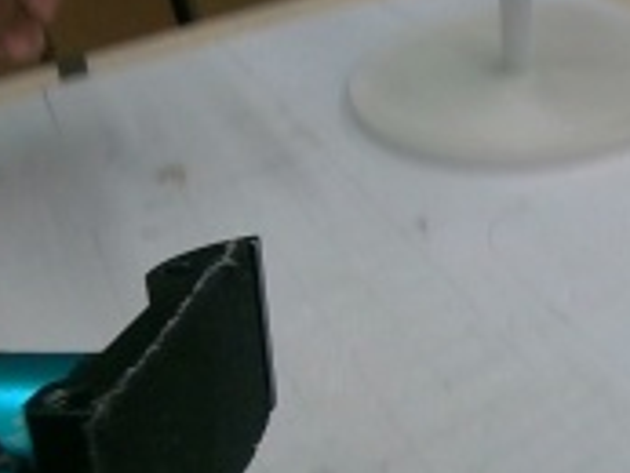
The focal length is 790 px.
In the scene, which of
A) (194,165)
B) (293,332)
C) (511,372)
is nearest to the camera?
(511,372)

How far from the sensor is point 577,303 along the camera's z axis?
30.2 cm

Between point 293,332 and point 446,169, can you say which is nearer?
point 293,332

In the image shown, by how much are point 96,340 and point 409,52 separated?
272 mm

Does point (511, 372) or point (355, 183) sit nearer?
point (511, 372)

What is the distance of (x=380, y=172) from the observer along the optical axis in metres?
0.41

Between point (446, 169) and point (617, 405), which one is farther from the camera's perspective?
point (446, 169)

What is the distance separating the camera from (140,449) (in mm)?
74

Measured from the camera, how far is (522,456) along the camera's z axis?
0.25 metres

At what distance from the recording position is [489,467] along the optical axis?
250 mm

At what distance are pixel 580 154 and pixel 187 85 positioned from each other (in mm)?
282

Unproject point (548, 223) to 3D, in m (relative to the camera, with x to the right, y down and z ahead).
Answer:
(0.106, -0.006, 0.349)

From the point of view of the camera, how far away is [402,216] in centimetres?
37.8

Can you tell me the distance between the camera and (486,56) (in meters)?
0.49

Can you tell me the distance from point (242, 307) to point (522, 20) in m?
0.39

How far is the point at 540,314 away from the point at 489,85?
0.638 feet

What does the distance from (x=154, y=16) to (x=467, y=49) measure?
158.8cm

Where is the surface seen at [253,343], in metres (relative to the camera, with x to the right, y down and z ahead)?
(-0.007, 0.013, 0.100)

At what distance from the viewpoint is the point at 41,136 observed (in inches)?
21.08

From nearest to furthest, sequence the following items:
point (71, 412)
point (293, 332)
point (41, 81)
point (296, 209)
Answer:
point (71, 412)
point (293, 332)
point (296, 209)
point (41, 81)

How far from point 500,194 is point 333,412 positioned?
0.15 meters

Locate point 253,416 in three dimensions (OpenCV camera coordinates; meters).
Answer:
(-0.007, 0.022, 0.099)

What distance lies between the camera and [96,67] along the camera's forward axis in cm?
65.8
